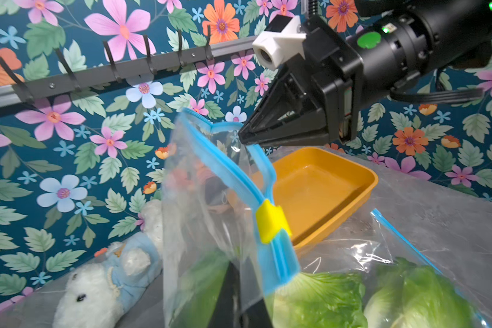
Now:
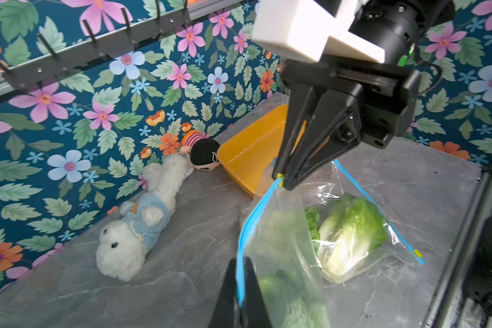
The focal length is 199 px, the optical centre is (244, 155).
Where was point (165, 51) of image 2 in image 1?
[185, 85]
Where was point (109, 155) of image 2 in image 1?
[109, 185]
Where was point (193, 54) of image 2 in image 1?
[212, 91]
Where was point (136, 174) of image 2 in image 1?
[135, 211]
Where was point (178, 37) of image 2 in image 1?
[198, 73]
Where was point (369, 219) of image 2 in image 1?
[445, 303]
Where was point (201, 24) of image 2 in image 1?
[223, 64]
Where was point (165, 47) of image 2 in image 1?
[184, 81]
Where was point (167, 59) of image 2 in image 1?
[185, 92]
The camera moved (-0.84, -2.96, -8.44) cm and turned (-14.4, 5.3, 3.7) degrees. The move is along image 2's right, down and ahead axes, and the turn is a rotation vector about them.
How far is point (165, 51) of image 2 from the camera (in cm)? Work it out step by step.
Match in image 1: (185, 85)
Lens distortion: small, but non-square pixels can throw off triangulation
Depth by eye ≈ 56.6 cm
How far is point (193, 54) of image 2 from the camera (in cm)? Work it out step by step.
Match in image 1: (212, 91)
Lens distortion: small, but non-square pixels can throw off triangulation
Depth by eye ≈ 62.2 cm
